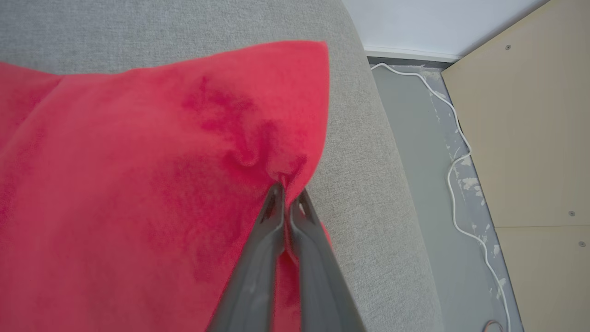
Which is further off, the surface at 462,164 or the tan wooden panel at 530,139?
The surface at 462,164
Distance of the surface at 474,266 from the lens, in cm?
62.4 cm
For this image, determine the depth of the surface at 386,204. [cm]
21.2 cm
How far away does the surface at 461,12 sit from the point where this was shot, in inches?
19.8 in
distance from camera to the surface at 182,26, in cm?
18.2 cm
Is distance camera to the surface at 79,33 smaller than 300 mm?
Yes
